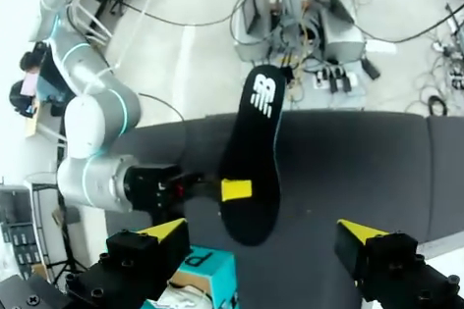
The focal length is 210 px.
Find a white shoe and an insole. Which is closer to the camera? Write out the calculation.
White shoe: at (188, 300), depth ~ 47.1 cm
Insole: at (249, 218), depth ~ 28.1 cm
Depths: 28.1 < 47.1
Closer: insole
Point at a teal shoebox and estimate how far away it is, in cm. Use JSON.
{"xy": [207, 269], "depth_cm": 42.2}
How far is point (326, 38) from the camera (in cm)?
101.8
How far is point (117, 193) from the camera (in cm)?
25.0
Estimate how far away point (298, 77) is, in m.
1.215
